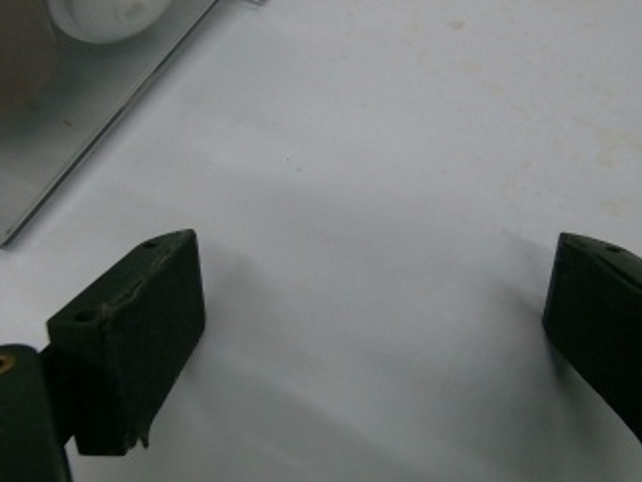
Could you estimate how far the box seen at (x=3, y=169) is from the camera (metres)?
0.139 metres.
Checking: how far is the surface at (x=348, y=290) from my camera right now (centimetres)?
13.4 centimetres.
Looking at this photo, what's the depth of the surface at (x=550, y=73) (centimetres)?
17.2 centimetres.
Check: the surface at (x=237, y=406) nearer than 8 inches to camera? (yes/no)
Yes.
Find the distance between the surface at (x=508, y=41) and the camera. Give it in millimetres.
179 millimetres.
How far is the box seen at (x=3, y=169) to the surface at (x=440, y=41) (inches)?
6.5 inches.
